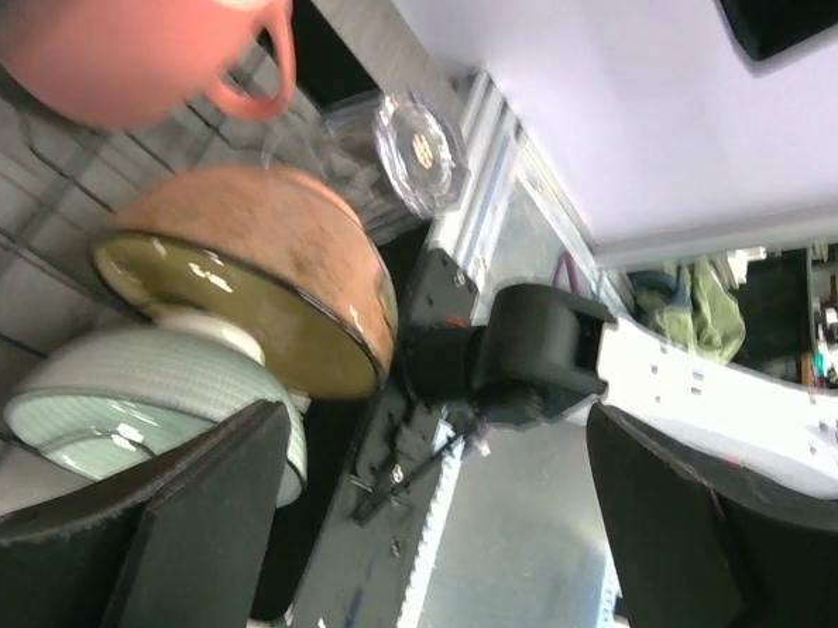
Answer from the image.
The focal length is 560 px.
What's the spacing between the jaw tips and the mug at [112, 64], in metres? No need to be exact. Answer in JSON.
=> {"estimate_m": 0.18}
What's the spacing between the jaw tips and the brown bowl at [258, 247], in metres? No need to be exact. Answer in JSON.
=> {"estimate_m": 0.09}
